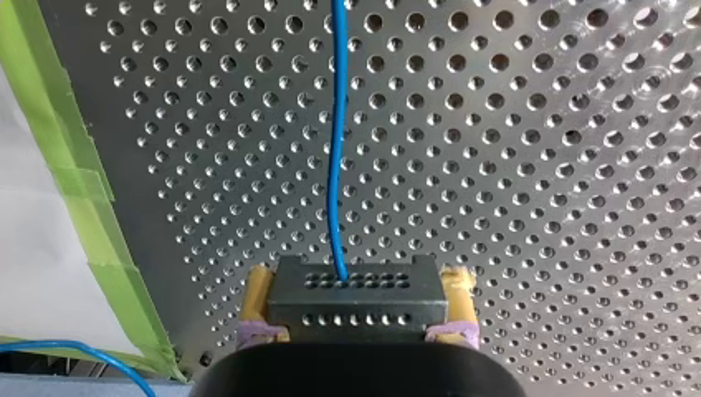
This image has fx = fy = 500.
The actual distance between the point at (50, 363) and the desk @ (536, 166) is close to 52 cm.
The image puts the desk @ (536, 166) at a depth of 27 cm.
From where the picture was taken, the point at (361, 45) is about 25 cm away.
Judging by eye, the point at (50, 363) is 52 cm from the camera.
